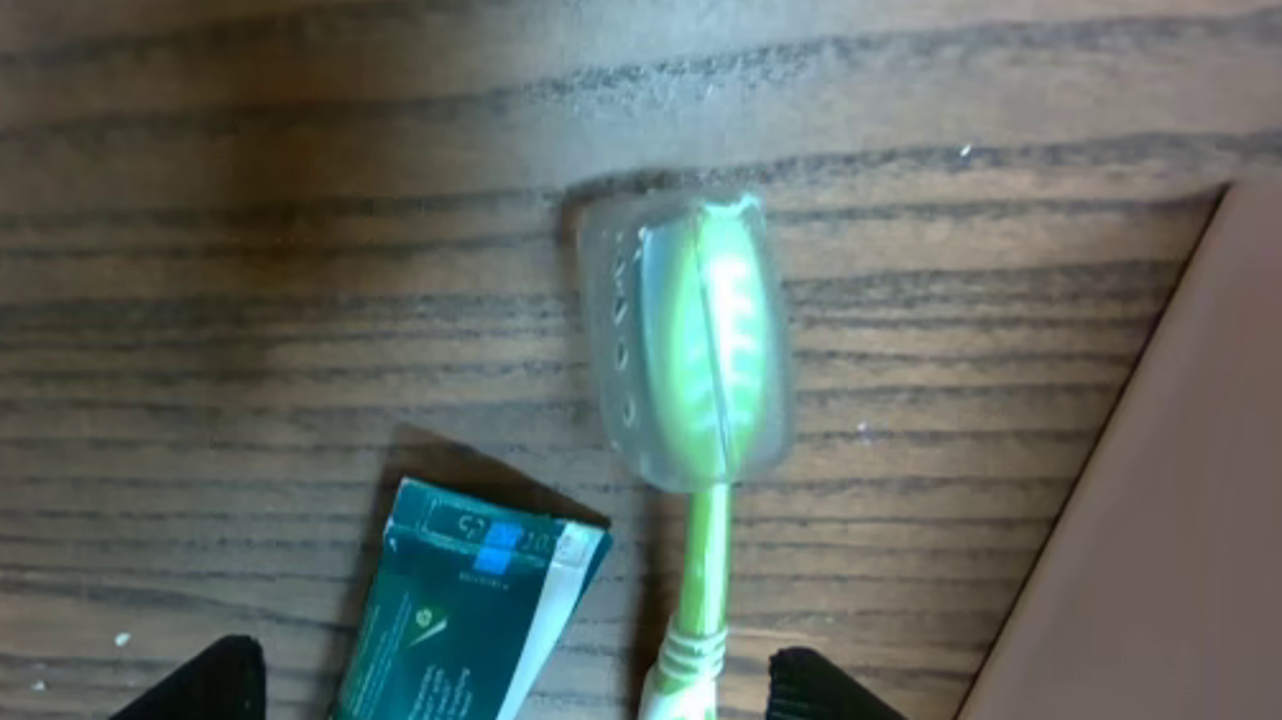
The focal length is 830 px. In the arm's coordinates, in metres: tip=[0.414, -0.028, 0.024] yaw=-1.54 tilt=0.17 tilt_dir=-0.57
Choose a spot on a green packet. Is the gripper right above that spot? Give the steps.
Green packet: pixel (489, 568)
Spot straight below the gripper: (502, 568)
Offset right in the image ≈ -0.002 m
Offset up in the image ≈ -0.001 m
Image right, in the arm's axes = (cos(yaw), sin(yaw)) = (cos(-1.54), sin(-1.54)) = (0.031, -1.000)
Image up, in the arm's axes = (-sin(yaw), cos(yaw)) = (1.000, 0.031)
Move = offset right · image right + offset up · image up = -0.002 · (0.031, -1.000) + (-0.001) · (1.000, 0.031) = (-0.001, 0.002) m
New position = tip + move = (0.414, -0.028) + (-0.001, 0.002) = (0.413, -0.026) m
Distance to move = √((-0.001)² + 0.002²) = 0.002 m
Lined up (within 0.02 m)? 0.002 < 0.02, so yes
